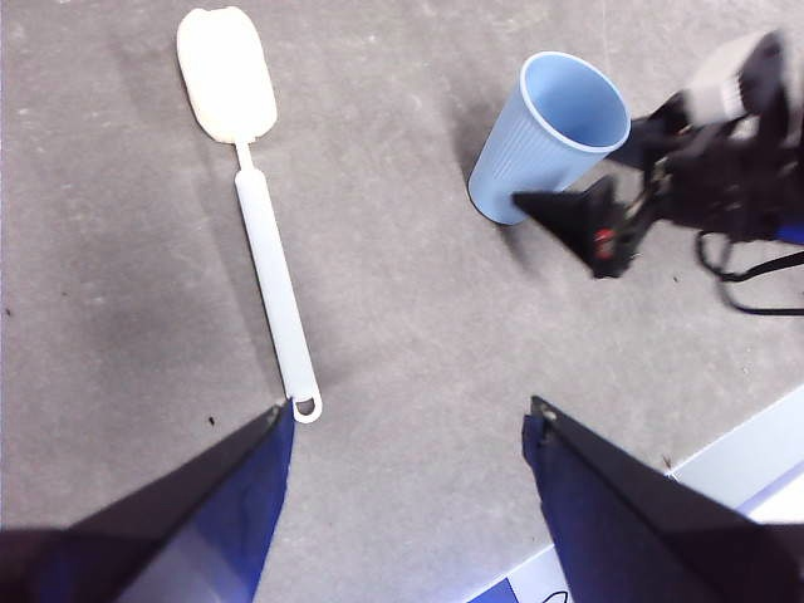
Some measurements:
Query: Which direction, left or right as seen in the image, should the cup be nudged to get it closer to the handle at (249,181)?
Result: left
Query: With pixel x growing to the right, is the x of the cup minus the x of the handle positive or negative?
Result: positive
